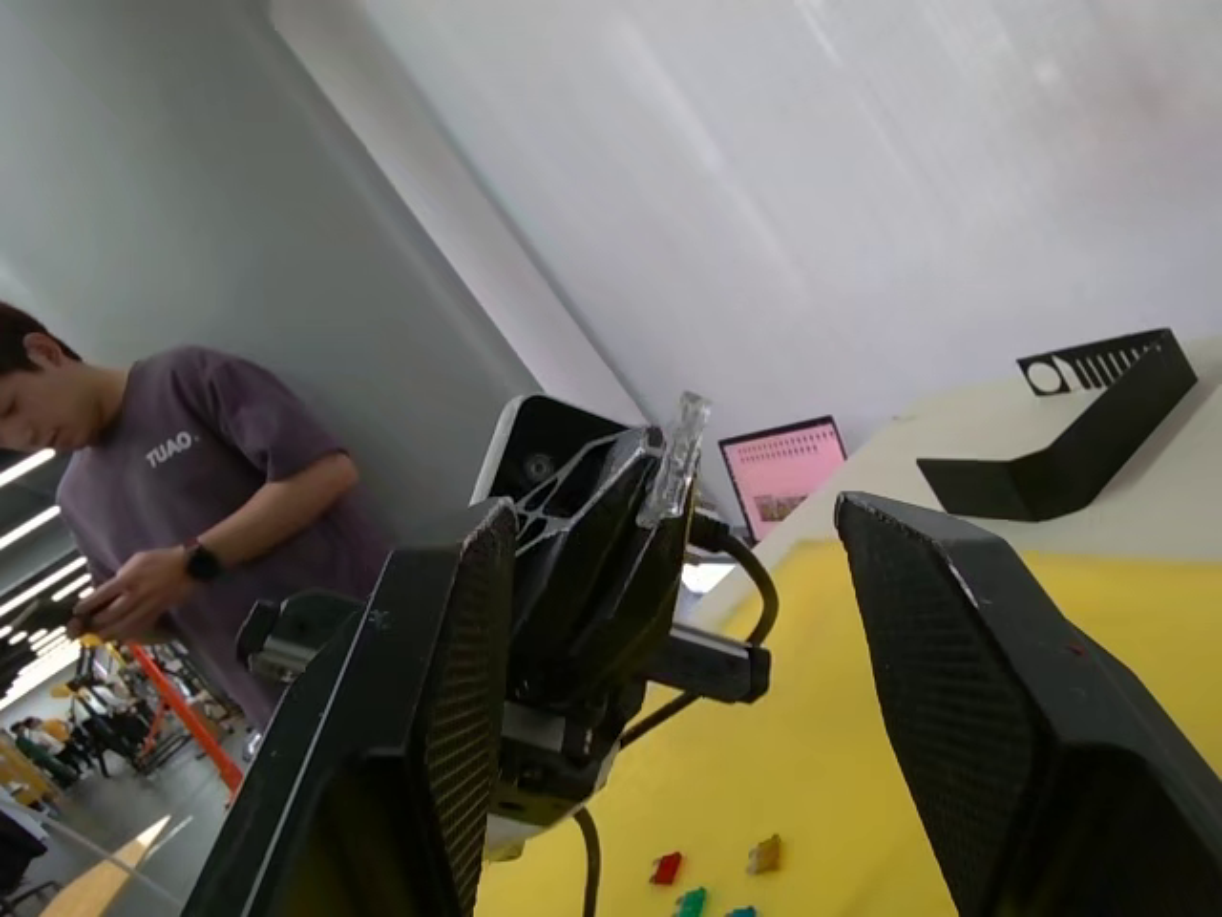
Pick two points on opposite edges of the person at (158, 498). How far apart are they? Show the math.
Real size ≈ 43.8 cm
Opposite edges: (91, 631), (232, 356)
Size in the image = sqrt((232 - 91)^2 + (631 - 356)^2) = 309 px
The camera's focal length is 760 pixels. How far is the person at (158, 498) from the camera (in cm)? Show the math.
Depth = focal length * real size / size in the image = 760 * 43.8 / 309 = 107.7 cm
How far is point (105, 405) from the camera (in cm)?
113.9
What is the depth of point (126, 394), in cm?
115.1
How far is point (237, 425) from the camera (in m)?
1.140
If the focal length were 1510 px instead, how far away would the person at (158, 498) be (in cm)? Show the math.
Depth = focal length * real size / size in the image = 1510 * 43.8 / 309 = 214.0 cm
